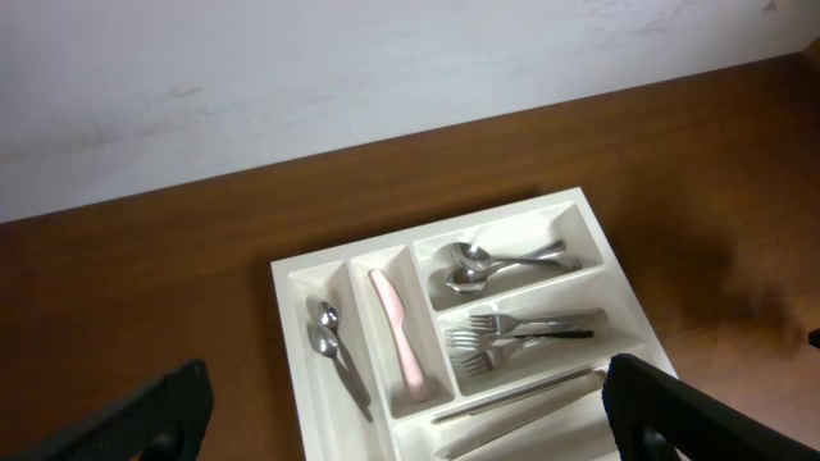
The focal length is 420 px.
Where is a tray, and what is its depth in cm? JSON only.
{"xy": [323, 275], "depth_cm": 54.0}
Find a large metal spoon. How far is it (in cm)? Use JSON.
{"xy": [328, 314], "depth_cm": 53.1}
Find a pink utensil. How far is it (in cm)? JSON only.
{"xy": [391, 301], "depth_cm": 55.6}
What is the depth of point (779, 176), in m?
0.68
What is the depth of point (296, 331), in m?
0.49
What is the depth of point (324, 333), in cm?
51.9
